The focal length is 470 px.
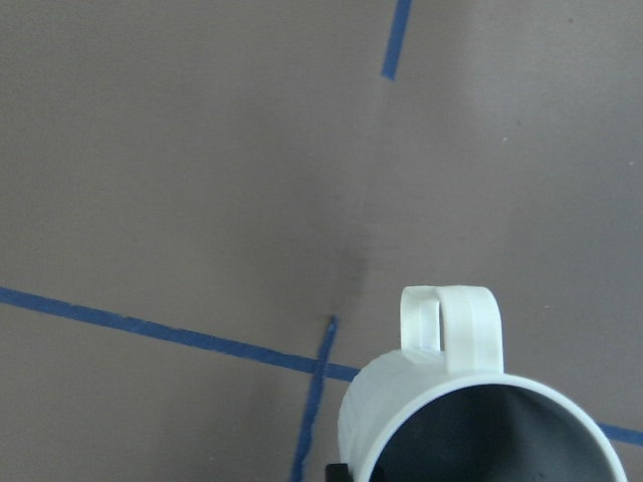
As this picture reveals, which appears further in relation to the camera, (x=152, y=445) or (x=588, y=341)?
(x=588, y=341)

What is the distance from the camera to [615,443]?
0.335 m

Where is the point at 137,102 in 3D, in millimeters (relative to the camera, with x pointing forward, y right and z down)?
(307, -121, -93)

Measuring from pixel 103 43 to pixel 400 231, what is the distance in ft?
0.763

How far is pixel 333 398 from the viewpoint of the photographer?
318 millimetres

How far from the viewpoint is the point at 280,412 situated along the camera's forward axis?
0.315 meters

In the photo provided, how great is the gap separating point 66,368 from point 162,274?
0.281 feet

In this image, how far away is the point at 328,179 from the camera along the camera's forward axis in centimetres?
31.8

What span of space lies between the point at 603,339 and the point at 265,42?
0.316 metres

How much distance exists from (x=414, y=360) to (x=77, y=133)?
0.257m

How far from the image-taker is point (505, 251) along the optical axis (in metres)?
0.329

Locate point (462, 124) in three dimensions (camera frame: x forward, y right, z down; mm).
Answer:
(327, 98, -84)

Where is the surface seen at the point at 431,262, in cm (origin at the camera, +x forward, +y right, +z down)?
(32.4, 7.6, 1.3)

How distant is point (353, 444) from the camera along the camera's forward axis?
6.51 inches

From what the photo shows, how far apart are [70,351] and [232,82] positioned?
0.676ft

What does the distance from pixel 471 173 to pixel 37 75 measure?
29.6 centimetres

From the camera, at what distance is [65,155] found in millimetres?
303

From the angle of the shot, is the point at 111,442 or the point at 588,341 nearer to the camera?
the point at 111,442

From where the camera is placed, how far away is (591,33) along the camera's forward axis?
33.6cm

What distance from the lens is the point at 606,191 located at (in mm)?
336

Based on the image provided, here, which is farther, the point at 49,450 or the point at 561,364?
the point at 561,364
